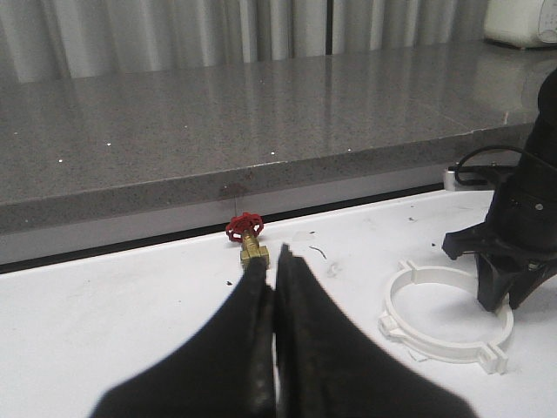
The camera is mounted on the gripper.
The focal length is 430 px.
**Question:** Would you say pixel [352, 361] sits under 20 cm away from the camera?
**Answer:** Yes.

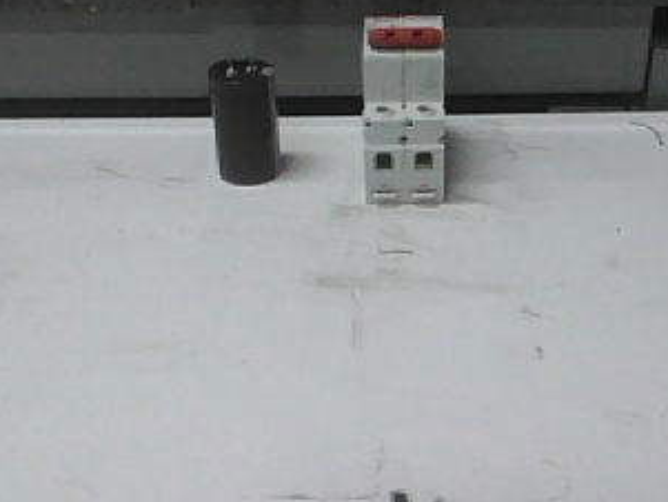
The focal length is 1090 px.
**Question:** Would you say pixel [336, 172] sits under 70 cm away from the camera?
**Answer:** Yes.

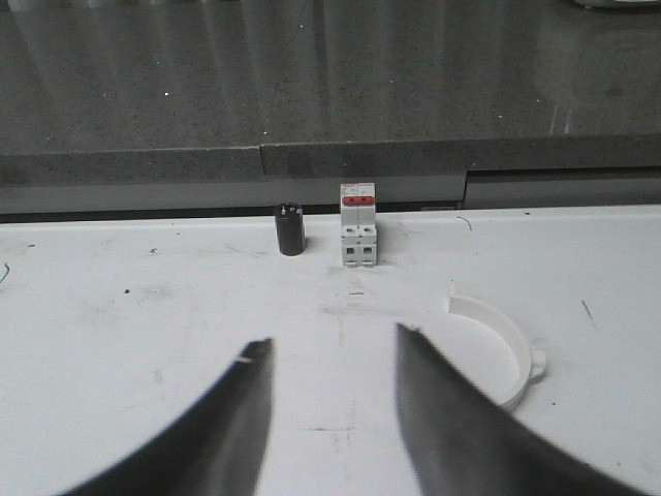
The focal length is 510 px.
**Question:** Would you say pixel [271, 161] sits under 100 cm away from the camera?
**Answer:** Yes.

